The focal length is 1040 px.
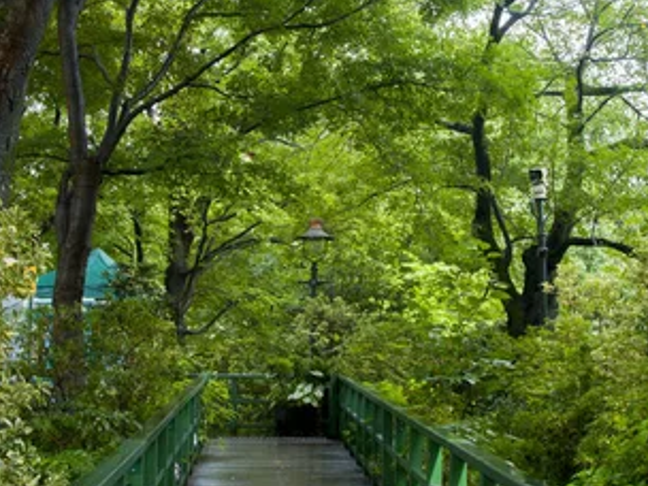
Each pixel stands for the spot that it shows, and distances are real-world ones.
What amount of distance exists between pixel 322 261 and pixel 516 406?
10.7 metres

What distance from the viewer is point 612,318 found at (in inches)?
362

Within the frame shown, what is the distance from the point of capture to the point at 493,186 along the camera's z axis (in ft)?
58.4

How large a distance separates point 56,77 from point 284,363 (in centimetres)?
732

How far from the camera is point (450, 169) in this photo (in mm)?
17317

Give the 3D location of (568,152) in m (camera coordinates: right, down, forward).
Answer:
(4.26, -1.58, 17.98)

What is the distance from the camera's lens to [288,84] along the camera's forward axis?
41.6 feet

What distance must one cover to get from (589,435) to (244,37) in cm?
755

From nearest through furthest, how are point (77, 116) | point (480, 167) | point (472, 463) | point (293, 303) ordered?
point (472, 463) < point (77, 116) < point (480, 167) < point (293, 303)

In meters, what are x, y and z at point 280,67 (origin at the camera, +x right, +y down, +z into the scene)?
(-0.55, -2.22, 13.20)

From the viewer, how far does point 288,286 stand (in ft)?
86.0

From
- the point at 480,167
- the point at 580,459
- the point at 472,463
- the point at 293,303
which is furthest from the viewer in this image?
the point at 293,303

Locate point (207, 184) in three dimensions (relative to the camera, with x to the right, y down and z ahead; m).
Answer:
(-1.39, -0.71, 12.62)

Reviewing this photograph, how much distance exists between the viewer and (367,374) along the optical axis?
15.6 meters

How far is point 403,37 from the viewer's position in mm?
12545

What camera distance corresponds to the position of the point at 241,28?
12857mm

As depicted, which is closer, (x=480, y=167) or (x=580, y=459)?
(x=580, y=459)

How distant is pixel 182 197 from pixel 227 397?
440cm

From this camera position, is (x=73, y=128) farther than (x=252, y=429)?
No

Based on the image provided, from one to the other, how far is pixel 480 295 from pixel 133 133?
5948mm

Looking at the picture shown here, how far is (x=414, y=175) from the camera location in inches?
593

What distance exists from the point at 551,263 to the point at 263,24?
9.15 metres

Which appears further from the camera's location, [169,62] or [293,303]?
[293,303]
